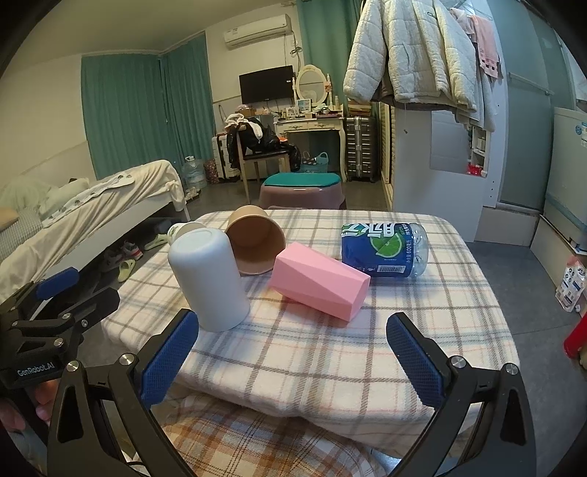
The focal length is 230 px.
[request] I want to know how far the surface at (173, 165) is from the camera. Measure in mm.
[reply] About 3278 millimetres
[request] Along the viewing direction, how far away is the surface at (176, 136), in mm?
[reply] About 3143 millimetres
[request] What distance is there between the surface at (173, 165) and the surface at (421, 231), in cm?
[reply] About 397.7 centimetres
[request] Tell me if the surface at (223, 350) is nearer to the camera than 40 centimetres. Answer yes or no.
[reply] Yes
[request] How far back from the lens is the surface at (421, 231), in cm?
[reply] About 24.8 centimetres
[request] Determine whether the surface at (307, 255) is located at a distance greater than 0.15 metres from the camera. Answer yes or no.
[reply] Yes
